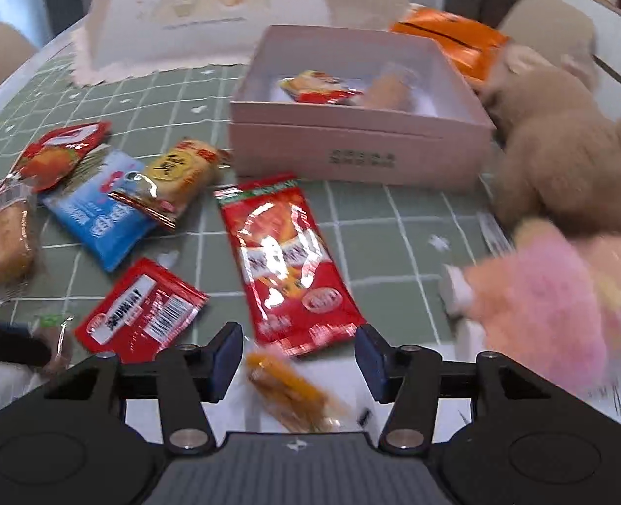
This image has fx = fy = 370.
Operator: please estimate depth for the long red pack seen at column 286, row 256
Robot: 22.8 cm.
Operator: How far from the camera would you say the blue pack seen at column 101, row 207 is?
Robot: 24.3 cm.
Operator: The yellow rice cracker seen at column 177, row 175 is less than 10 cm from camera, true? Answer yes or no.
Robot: No.
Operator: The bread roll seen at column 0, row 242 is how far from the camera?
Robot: 19.6 cm.
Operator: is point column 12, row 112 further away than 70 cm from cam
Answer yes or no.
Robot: No.
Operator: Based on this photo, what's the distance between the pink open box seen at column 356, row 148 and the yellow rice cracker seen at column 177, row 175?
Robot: 13.1 cm.
